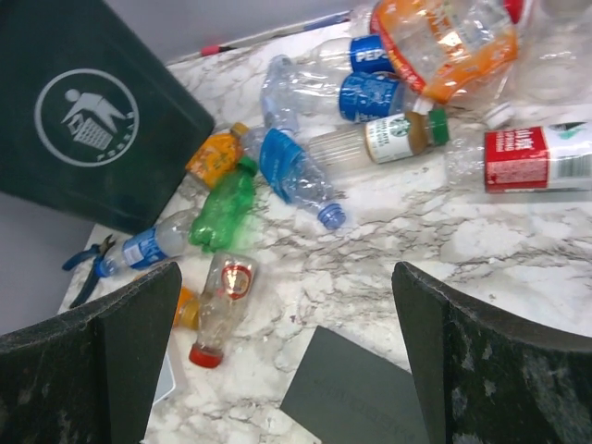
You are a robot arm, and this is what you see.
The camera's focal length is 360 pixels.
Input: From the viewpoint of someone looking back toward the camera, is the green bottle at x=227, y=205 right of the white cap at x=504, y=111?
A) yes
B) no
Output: A
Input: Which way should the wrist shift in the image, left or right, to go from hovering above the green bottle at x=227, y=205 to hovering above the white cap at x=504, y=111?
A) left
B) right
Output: B
